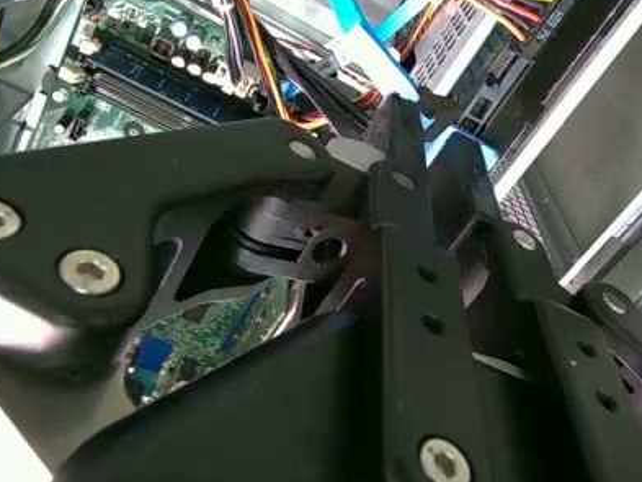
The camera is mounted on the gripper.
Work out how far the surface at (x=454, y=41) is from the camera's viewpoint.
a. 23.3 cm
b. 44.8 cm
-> a.
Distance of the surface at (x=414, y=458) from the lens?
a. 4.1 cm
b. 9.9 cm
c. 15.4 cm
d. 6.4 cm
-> d.
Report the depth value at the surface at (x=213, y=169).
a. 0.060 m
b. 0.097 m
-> b.
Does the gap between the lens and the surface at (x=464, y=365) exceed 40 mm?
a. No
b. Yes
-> b.
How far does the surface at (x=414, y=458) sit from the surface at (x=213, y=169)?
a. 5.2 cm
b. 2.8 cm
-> a.
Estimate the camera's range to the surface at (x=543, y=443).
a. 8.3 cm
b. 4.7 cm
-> a.
